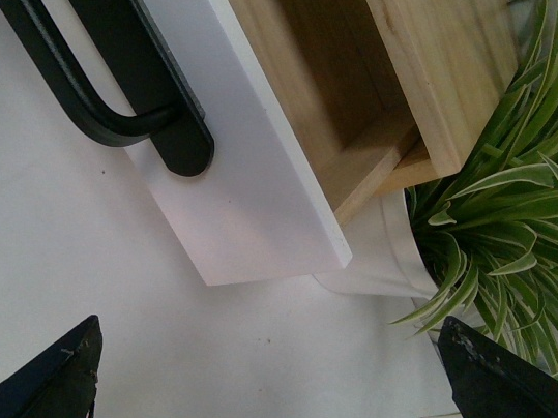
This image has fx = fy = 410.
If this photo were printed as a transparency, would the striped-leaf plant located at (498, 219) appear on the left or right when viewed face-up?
Right
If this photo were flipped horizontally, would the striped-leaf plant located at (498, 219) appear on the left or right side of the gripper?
Left
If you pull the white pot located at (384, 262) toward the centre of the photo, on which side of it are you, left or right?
Left
